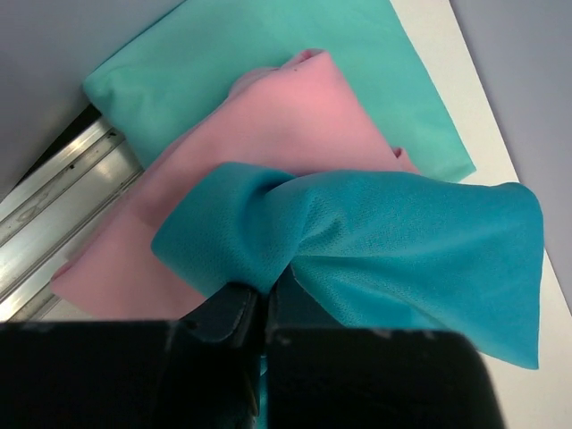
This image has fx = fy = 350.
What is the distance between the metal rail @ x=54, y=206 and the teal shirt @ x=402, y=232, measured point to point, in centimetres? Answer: Somewhere around 17.4 centimetres.
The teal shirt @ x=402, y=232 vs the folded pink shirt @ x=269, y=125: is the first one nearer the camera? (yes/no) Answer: yes
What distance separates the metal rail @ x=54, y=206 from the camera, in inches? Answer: The depth is 7.1 inches.
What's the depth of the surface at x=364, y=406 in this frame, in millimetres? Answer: It's about 28 millimetres away.
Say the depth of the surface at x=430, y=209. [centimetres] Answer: I'd say 16.4 centimetres.
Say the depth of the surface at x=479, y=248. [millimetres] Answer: Depth: 181 millimetres.
